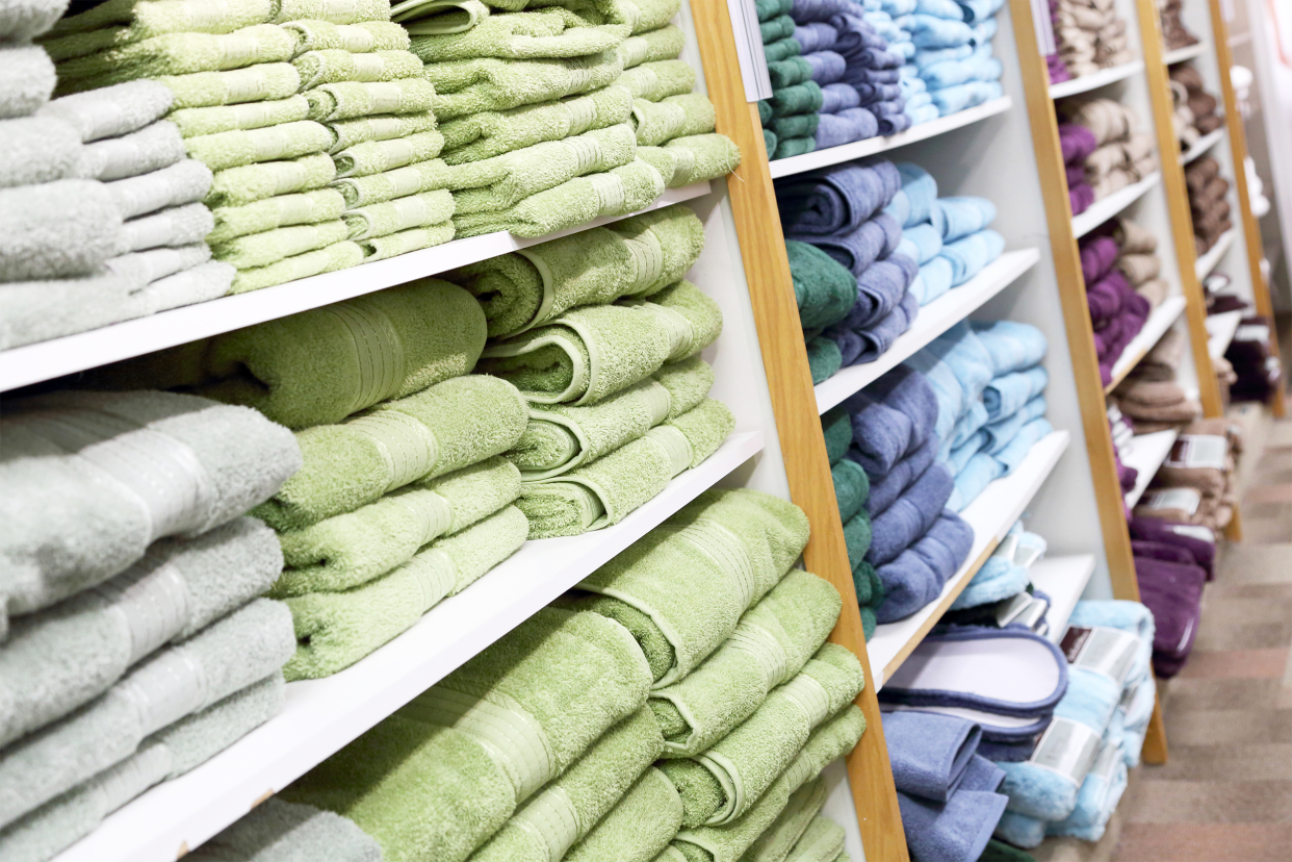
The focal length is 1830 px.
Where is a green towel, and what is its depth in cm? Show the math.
Location: (398, 448)
Opposite edges: (256, 509), (519, 396)
Apparent size = sqrt((519 - 256)**2 + (509 - 396)**2) = 286 px
Physical size ~ 27.9 cm
Distance from the camera = focal length * physical size / apparent size = 1830 * 27.9 / 286 = 178.5 cm
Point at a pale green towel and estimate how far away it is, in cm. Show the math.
Location: (585, 269)
Opposite edges: (479, 298), (703, 233)
Apparent size = sqrt((703 - 479)**2 + (298 - 233)**2) = 233 px
Physical size ~ 25.8 cm
Distance from the camera = focal length * physical size / apparent size = 1830 * 25.8 / 233 = 202.6 cm
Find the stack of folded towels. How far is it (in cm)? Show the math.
Location: (603, 365)
Opposite edges: (598, 529), (609, 226)
Apparent size = sqrt((609 - 598)**2 + (529 - 226)**2) = 303 px
Physical size ~ 33.4 cm
Distance from the camera = focal length * physical size / apparent size = 1830 * 33.4 / 303 = 201.7 cm
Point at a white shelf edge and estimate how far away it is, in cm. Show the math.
Location: (985, 539)
Opposite edges: (874, 679), (1065, 431)
Apparent size = sqrt((1065 - 874)**2 + (679 - 431)**2) = 313 px
Physical size ~ 49.6 cm
Distance from the camera = focal length * physical size / apparent size = 1830 * 49.6 / 313 = 290.0 cm
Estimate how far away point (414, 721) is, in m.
1.826
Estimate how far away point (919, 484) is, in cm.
268.4
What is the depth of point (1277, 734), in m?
3.264
